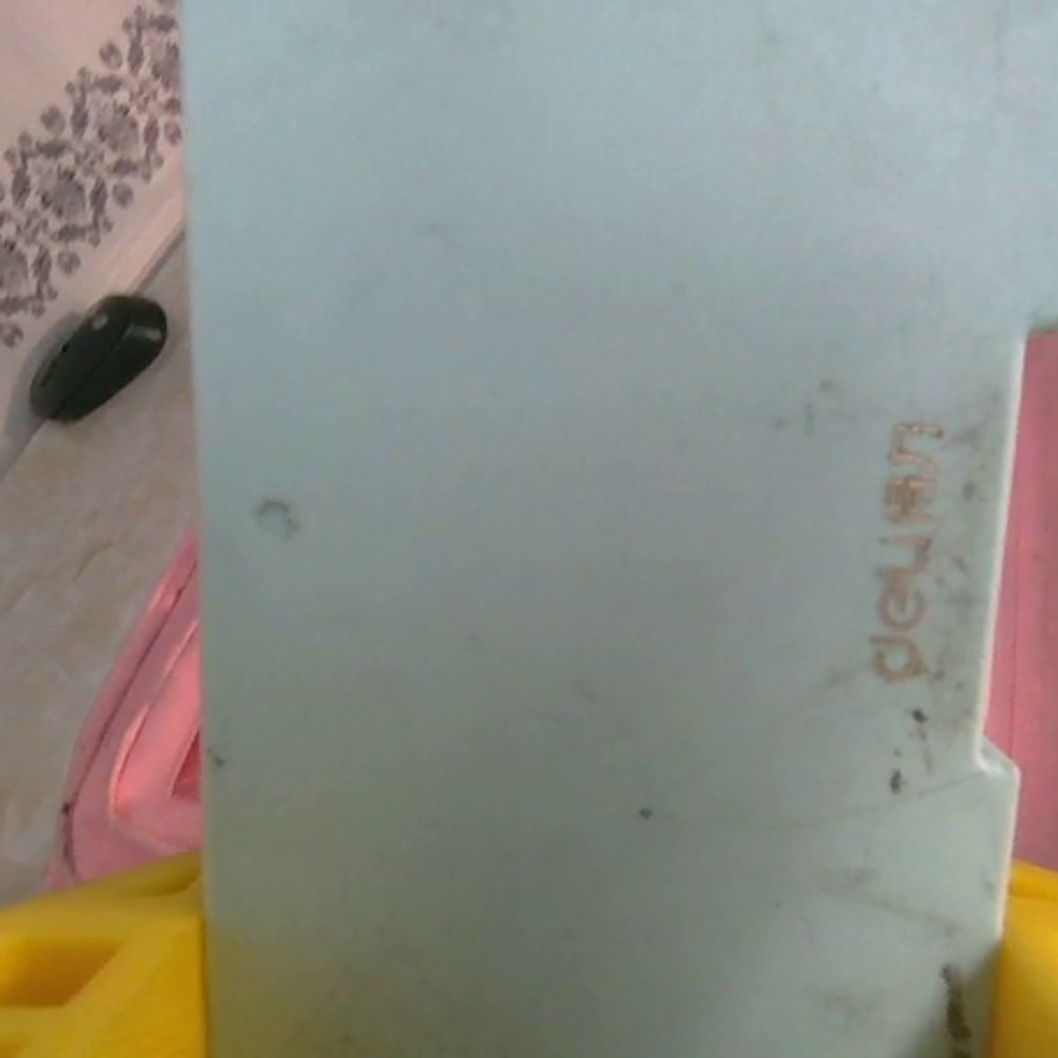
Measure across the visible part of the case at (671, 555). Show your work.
Actual size ≈ 5.7 cm
Opposite edges: (204, 555), (998, 555)
Size in the image = 998 - 204 = 794 px
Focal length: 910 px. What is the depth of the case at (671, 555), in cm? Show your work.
Depth = focal length * actual size / size in the image = 910 * 5.7 / 794 = 6.5 cm
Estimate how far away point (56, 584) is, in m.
0.485
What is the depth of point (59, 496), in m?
0.520
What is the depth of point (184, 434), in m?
0.511
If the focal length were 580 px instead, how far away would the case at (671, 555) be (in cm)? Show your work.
Depth = focal length * actual size / size in the image = 580 * 5.7 / 794 = 4.2 cm
